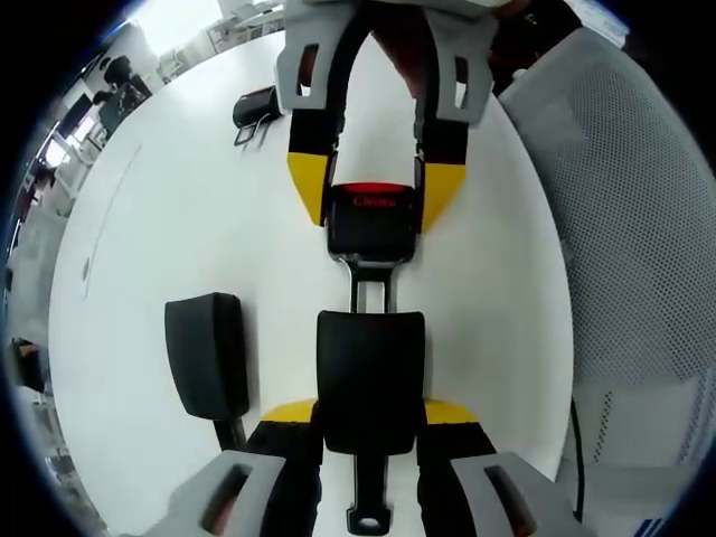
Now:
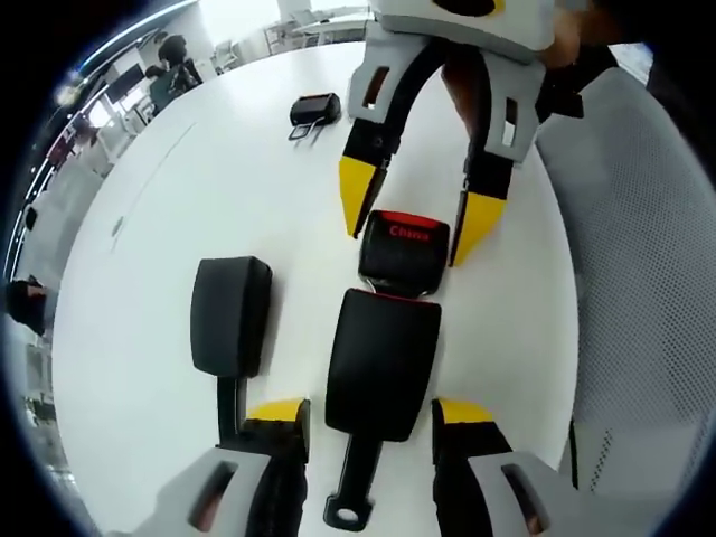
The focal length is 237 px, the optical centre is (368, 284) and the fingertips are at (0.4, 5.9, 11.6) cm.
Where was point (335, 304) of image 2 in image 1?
[311, 318]
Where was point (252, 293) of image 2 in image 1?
[222, 331]
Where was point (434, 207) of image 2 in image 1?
[394, 177]
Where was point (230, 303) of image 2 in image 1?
[204, 347]
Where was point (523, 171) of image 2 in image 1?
[486, 132]
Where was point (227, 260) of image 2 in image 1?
[191, 300]
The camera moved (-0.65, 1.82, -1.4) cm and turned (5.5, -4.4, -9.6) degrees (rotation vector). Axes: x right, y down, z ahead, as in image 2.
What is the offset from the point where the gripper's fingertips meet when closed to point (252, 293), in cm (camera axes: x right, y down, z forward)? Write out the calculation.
Match in image 1: (222, 331)
Lens distortion: noticeable, but triangulation still works here
With the camera's turn undone = (222, 331) rotated by (-5.5, 4.4, 9.6) degrees = (236, 329)
Parallax in y = 329 − 293 = 36 px
Pixels from centre = 329 − 284 = 45 px
Depth = (focal length × move down − pixels from centre × move ahead) ÷ parallax = (237 × 1.82 − 45 × (-1.4)) ÷ 36 = (431.34 − (-63)) ÷ 36 = 494.34 ÷ 36 = 13.7 cm
Right of the camera ≈ -7.3 cm
Down from the camera ≈ 0.6 cm
Offset = (right, down, depth) − fingertips = (-7.3, 0.6, 13.7) − (0.4, 5.9, 11.6) = (-7.7, -5.3, 2.1) cm
If I closed now, would that point be between the fingertips? no
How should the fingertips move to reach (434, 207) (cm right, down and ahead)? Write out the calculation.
Match in image 1: (394, 177)
Lens distortion: small
With the camera's turn undone = (394, 177) rotated by (-5.5, 4.4, 9.6) degrees = (427, 209)
Parallax in x = 427 − 434 = -7 px, too small to triangulate
Depth ≈ 16.5 cm
Right of the camera ≈ 4.9 cm
Down from the camera ≈ -5.7 cm
Offset = (right, down, depth) − fingertips = (4.9, -5.7, 16.5) − (0.4, 5.9, 11.6) = (4.5, -11.6, 4.9) cm
If I closed now, would that point be between the fingertips? no
